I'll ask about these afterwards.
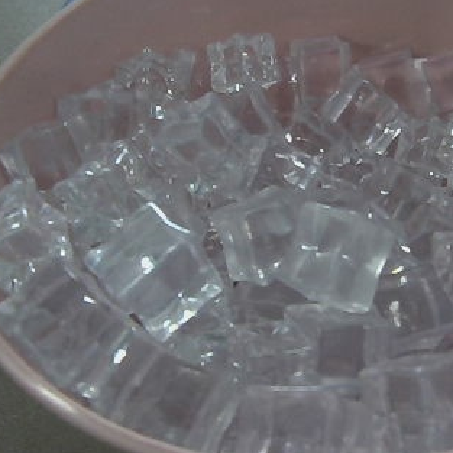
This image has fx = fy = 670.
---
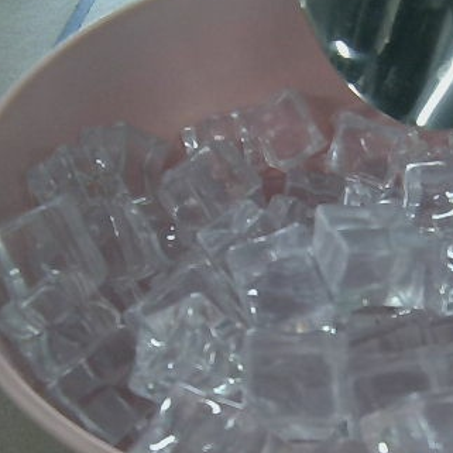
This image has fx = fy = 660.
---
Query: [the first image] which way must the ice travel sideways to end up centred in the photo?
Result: Left
